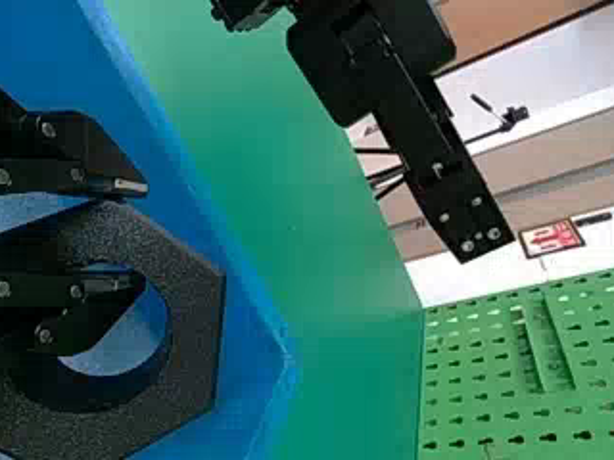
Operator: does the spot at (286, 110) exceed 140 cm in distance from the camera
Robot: No.
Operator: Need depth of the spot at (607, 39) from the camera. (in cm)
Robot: 221.6 cm.
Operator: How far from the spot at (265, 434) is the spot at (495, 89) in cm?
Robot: 276.6 cm.
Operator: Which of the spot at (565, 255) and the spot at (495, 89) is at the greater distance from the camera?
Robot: The spot at (495, 89).
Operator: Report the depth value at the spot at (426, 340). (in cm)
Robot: 101.2 cm.
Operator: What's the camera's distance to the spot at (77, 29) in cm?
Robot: 24.3 cm.
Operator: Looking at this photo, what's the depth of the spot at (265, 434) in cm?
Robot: 24.5 cm.
